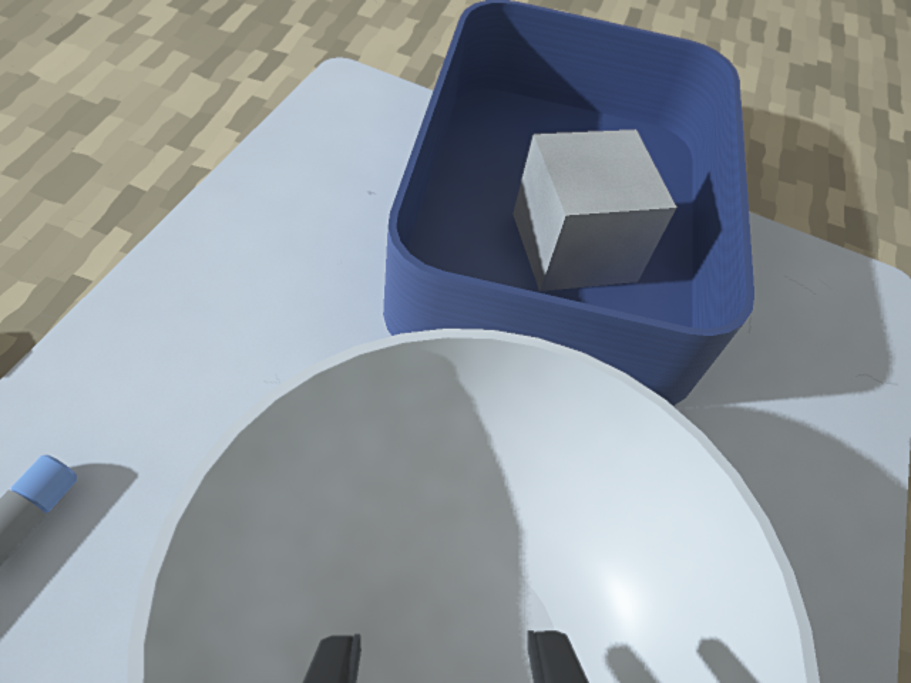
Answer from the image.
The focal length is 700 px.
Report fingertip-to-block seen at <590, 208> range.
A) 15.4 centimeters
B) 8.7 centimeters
A
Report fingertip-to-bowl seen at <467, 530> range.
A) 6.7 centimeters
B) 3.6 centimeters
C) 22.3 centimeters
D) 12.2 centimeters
A
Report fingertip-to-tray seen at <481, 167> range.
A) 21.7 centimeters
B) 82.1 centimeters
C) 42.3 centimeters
A
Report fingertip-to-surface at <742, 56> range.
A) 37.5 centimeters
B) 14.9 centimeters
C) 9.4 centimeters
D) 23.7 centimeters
A
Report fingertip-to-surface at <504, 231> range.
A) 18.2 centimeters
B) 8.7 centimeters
A
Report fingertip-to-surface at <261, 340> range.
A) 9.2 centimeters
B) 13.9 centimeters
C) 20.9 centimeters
B
